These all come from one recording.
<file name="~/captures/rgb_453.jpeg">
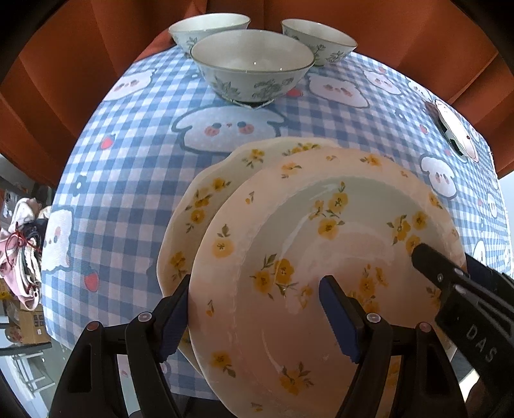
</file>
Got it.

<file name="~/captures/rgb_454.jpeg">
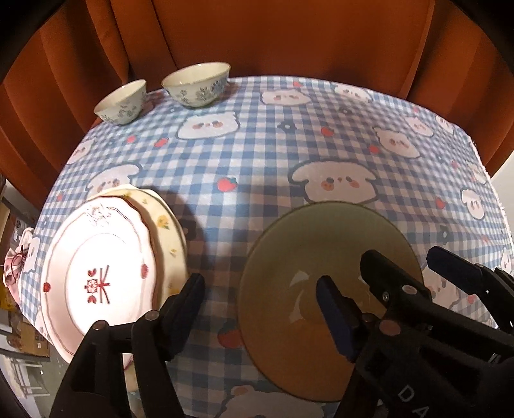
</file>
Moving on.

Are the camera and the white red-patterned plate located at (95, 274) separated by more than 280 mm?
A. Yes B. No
B

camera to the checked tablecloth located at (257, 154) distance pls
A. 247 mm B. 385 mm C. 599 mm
A

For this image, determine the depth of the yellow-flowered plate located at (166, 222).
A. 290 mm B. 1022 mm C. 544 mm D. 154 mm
D

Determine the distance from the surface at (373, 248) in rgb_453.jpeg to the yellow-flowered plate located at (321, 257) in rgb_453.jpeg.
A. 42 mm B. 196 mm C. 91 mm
A

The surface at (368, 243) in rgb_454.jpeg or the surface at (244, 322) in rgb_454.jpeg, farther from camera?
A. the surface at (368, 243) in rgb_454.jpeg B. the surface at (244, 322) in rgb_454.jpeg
A

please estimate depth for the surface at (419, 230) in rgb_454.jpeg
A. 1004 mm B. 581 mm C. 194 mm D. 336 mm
C

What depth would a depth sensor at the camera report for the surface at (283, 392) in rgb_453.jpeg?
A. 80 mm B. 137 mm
A

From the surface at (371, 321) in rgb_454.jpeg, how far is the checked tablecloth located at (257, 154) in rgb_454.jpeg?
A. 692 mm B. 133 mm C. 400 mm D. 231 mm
D

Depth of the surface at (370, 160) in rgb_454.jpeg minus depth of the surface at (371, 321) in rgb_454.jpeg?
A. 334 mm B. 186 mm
B

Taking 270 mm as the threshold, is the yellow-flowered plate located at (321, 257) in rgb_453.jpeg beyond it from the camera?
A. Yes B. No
B

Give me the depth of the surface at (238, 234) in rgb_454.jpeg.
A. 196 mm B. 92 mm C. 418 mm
A

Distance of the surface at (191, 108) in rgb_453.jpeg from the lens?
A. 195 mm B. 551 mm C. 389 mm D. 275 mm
A

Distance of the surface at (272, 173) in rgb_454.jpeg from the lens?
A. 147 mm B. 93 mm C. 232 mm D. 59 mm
C

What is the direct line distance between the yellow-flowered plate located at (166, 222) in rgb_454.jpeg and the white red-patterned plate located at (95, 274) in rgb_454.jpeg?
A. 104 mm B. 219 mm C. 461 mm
A

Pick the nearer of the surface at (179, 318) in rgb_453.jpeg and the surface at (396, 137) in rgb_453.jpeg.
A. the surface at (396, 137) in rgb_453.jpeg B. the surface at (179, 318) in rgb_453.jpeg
B

